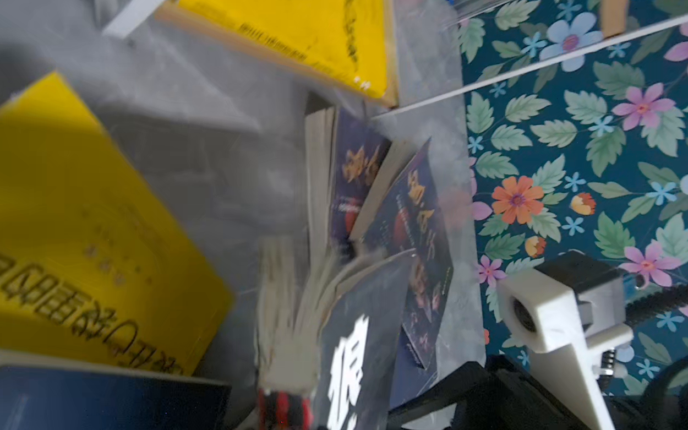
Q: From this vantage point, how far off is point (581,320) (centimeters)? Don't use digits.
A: Nineteen centimetres.
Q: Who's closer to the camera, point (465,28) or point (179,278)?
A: Point (179,278).
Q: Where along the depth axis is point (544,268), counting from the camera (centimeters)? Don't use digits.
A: Twenty-one centimetres.
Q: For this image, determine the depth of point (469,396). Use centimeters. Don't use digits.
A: Twenty-four centimetres.
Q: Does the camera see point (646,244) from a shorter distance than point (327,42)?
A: No.
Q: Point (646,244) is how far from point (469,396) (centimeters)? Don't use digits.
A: Sixty-two centimetres.
